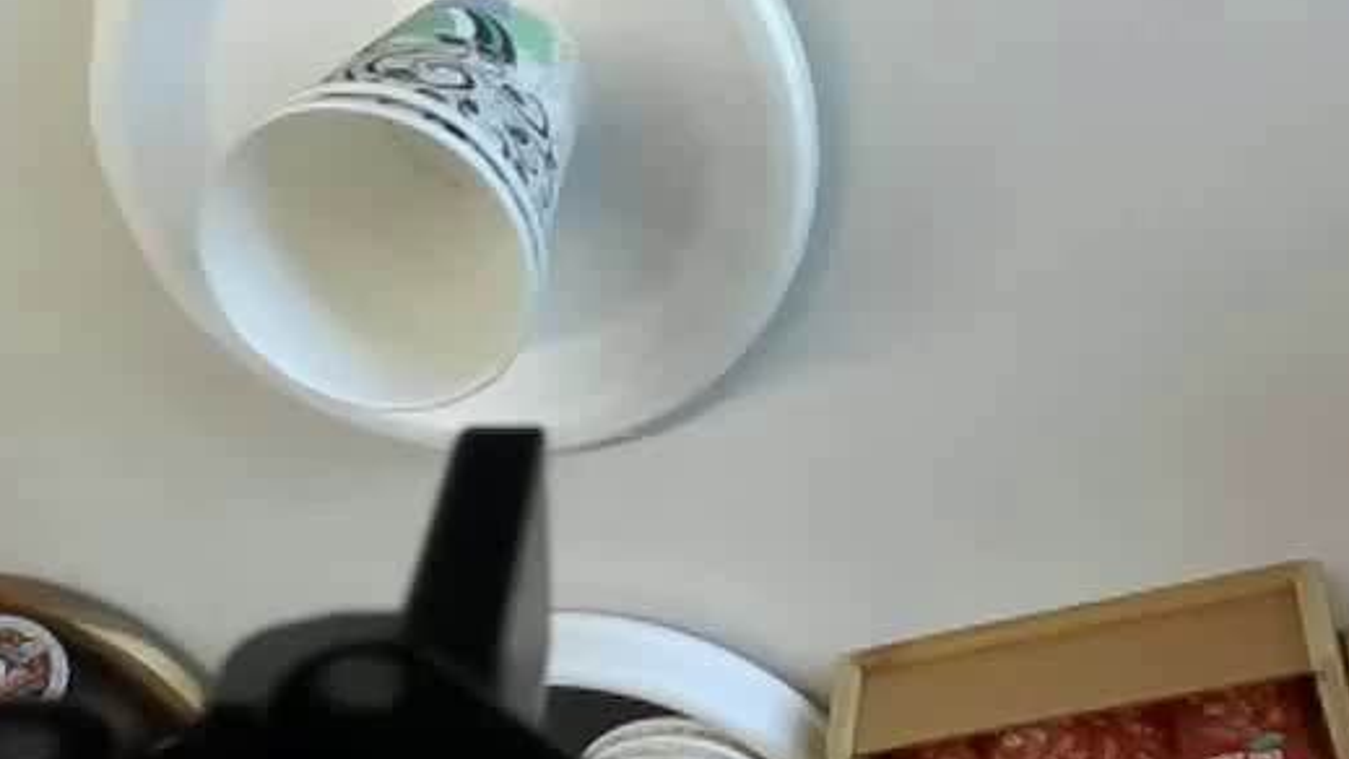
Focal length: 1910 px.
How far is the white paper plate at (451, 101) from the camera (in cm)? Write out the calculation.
Real size ~ 22.3 cm
Endpoints: (89, 83), (816, 121)
Size in pixels = sqrt((816 - 89)**2 + (121 - 83)**2) = 728 px
Depth = focal length * real size / size in pixels = 1910 * 22.3 / 728 = 58.5 cm
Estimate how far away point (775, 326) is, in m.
0.608
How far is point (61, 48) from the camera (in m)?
0.607
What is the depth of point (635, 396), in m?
0.624
